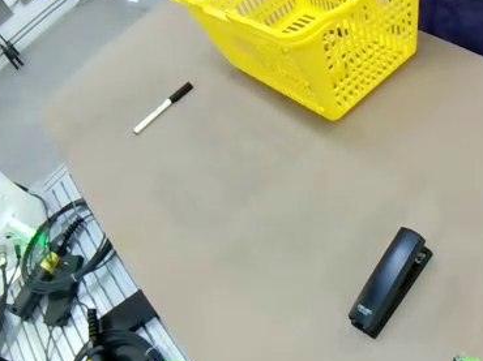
Check the length of the stapler at (x=390, y=279). I need it in inches. Leave out the unit. -> 4.7
The stapler at (x=390, y=279) — depth, in inches? Leave out the unit. -> 18.9
